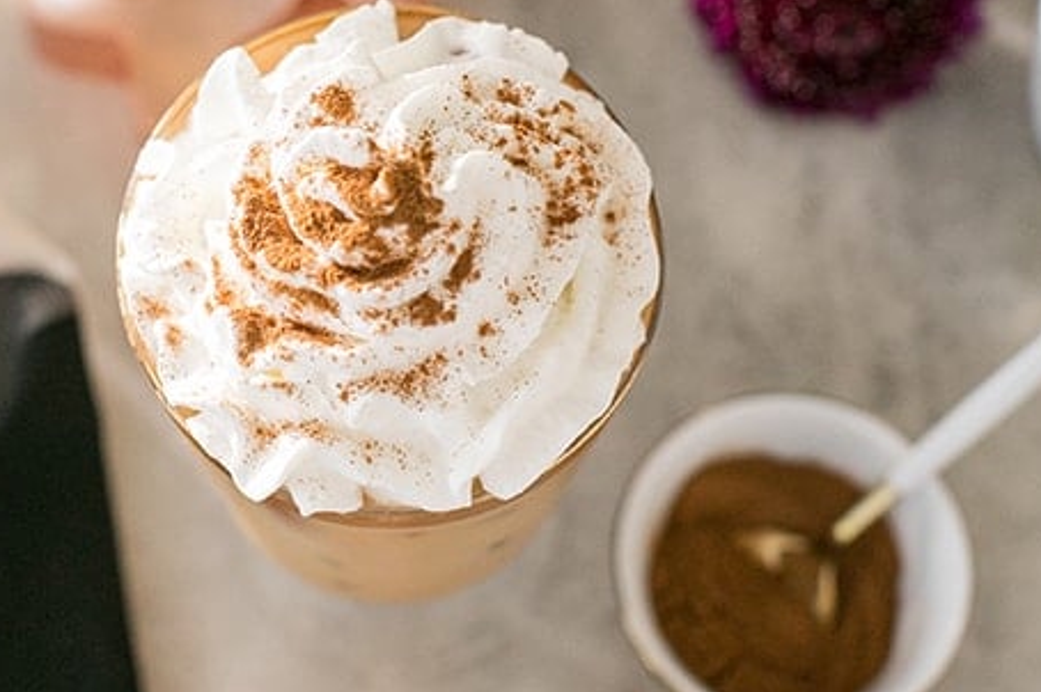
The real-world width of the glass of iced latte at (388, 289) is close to 91 millimeters.
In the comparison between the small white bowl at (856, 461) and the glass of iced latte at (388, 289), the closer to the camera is the glass of iced latte.
